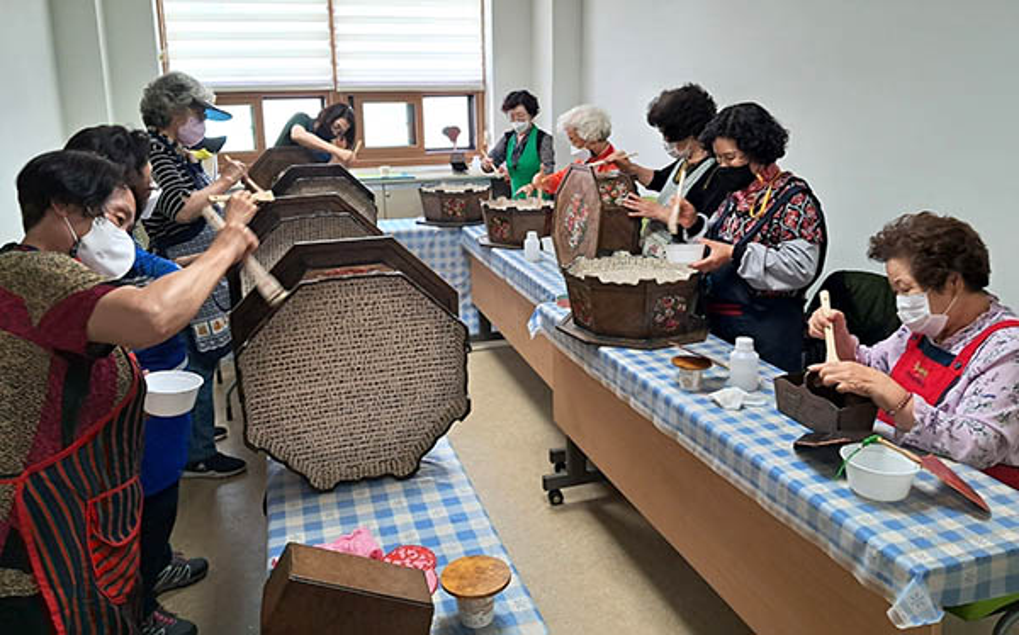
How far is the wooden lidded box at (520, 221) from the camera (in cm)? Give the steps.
Endpoints: (482, 223), (551, 223)
Real span ~ 36.6 cm
Span in the image = 551 - 482 = 69 px
Focal length ~ 770 px
Depth = focal length * real span / span in the image = 770 * 36.6 / 69 = 408.4 cm
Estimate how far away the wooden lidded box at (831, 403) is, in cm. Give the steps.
Endpoints: (773, 384), (872, 430)
Real span ~ 24.0 cm
Span in the image = sqrt((872 - 773)**2 + (430 - 384)**2) = 109 px
Depth = focal length * real span / span in the image = 770 * 24.0 / 109 = 169.5 cm
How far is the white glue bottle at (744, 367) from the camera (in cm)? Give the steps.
Endpoints: (746, 336), (746, 391)
Real span ~ 14.3 cm
Span in the image = 391 - 336 = 55 px
Depth = focal length * real span / span in the image = 770 * 14.3 / 55 = 200.2 cm
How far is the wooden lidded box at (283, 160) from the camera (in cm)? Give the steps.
Endpoints: (254, 182), (308, 150)
Real span ~ 33.6 cm
Span in the image = sqrt((308 - 254)**2 + (182 - 150)**2) = 63 px
Depth = focal length * real span / span in the image = 770 * 33.6 / 63 = 410.7 cm
